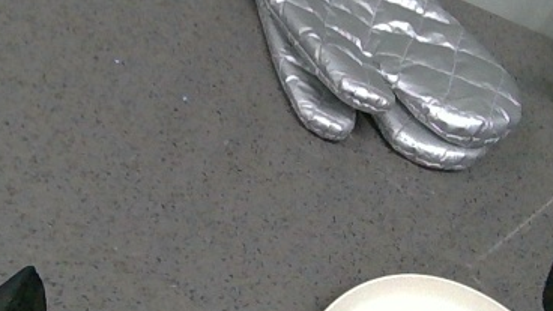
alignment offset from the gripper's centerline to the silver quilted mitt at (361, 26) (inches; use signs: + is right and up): (+3.7, -2.8)
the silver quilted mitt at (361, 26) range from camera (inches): 18.9
